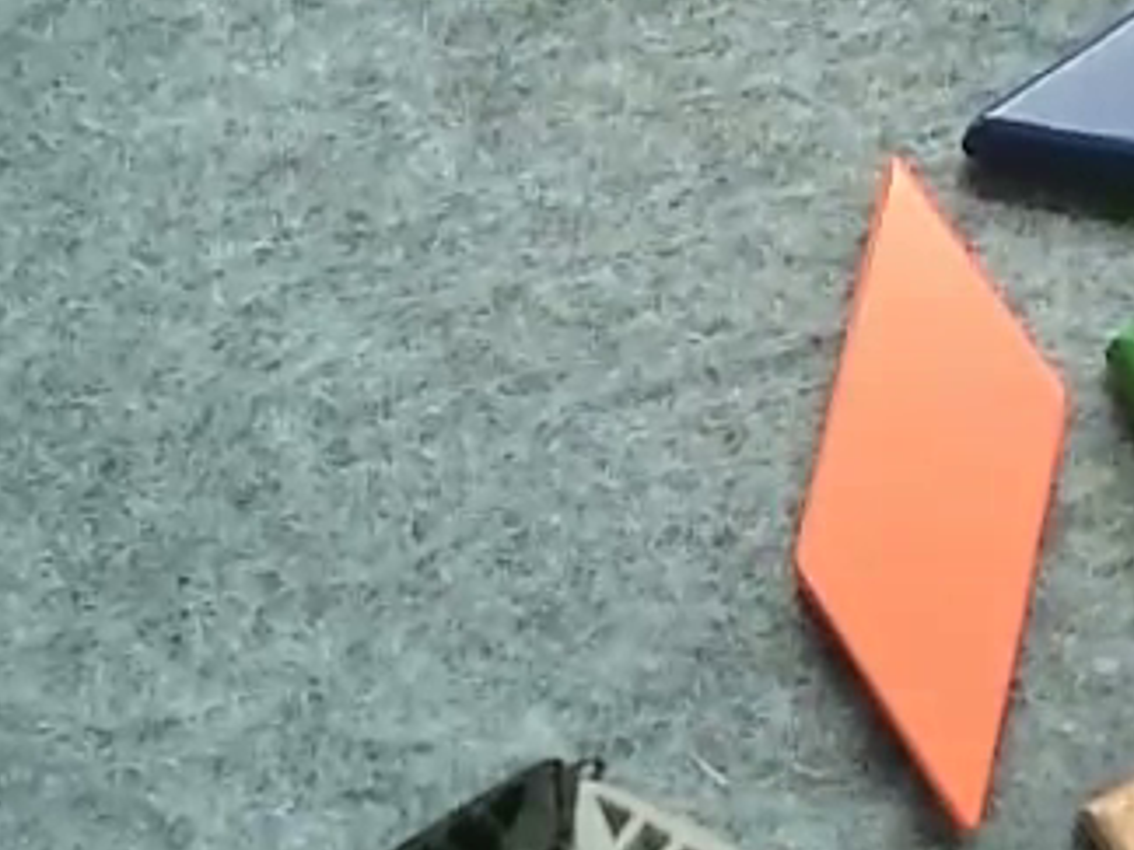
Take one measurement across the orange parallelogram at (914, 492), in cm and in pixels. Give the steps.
Actual span ~ 2.5 cm
Opposite edges: (814, 472), (1044, 520)
Span in the image = sqrt((1044 - 814)**2 + (520 - 472)**2) = 235 px
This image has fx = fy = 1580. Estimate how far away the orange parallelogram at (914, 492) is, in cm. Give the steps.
Depth = focal length * actual span / span in the image = 1580 * 2.5 / 235 = 16.8 cm
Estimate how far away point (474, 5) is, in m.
0.194
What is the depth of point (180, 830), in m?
0.181
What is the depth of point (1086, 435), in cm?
18.1
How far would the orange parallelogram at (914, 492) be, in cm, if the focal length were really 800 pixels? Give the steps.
Depth = focal length * actual span / span in the image = 800 * 2.5 / 235 = 8.5 cm
